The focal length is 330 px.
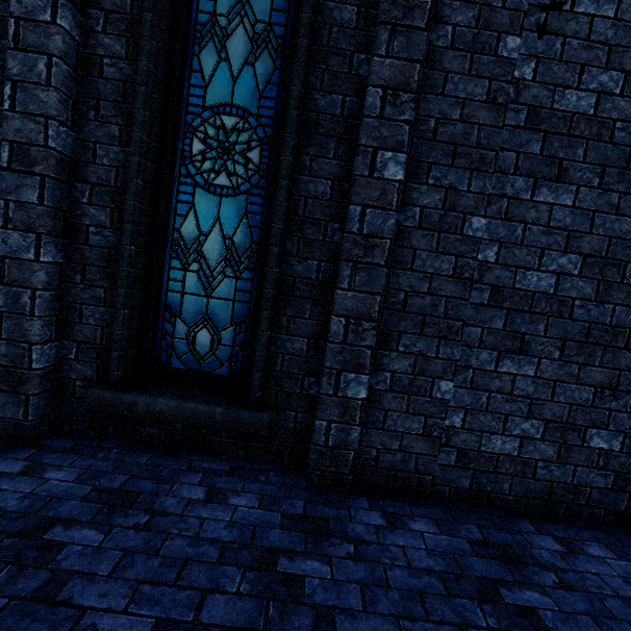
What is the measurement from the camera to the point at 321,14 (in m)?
3.01

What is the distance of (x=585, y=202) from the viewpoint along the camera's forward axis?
2938 mm

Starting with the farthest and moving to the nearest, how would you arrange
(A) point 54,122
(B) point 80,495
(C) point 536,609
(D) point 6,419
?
(D) point 6,419, (A) point 54,122, (B) point 80,495, (C) point 536,609

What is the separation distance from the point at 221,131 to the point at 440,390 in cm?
329

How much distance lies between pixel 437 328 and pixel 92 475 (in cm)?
323

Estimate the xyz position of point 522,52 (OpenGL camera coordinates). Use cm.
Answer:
(175, 222, -284)

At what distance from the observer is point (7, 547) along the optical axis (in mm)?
2003

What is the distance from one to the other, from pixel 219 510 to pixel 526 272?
329 centimetres

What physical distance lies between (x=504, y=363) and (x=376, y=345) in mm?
1200

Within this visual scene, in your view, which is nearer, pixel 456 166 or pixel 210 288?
pixel 456 166

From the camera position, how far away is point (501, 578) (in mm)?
2316

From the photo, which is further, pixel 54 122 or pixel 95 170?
pixel 95 170

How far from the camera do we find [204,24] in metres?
3.24

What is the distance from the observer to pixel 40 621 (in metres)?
1.63

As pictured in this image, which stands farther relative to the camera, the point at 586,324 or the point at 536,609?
the point at 586,324

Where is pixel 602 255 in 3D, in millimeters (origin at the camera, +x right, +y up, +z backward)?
(2570, 533, -2975)

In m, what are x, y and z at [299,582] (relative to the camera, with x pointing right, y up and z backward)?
(-0.10, -1.66, -2.05)

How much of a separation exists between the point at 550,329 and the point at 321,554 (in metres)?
2.71

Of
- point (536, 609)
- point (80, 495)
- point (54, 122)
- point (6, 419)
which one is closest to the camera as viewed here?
point (536, 609)

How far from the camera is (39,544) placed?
2.05 meters

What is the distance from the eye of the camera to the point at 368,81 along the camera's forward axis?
283 centimetres

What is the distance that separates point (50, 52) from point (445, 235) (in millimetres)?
3648

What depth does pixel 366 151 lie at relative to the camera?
284cm
